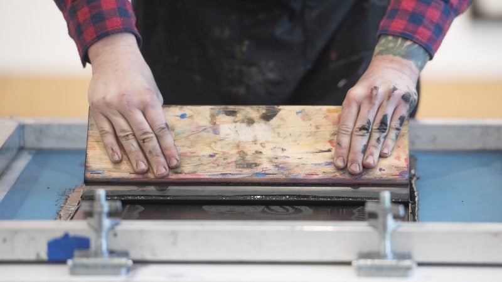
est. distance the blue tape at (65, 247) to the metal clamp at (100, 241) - 0.05m.
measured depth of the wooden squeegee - 1.43m.
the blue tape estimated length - 0.05m.
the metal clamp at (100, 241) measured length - 0.10m.
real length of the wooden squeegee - 0.43m.
